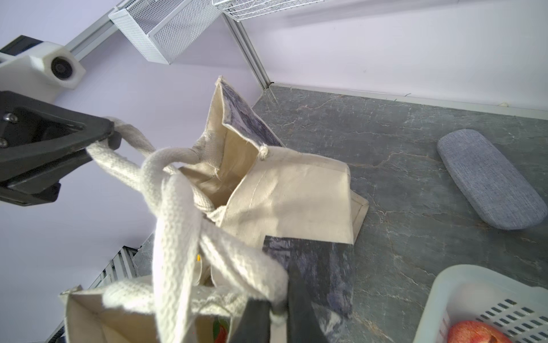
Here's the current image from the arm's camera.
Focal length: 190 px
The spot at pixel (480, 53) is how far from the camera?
Roughly 333 mm.
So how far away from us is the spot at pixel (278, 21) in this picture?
Roughly 539 mm.
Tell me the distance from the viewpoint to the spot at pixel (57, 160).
Roughly 155 mm.
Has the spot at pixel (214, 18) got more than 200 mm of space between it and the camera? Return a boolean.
True
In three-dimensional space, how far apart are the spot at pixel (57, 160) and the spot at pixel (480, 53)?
Roughly 588 mm.
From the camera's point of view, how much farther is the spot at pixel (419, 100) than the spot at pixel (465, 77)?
Roughly 59 mm.
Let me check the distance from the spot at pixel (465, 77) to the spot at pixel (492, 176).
Roughly 206 mm.
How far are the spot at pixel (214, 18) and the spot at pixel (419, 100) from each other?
Roughly 495 mm.
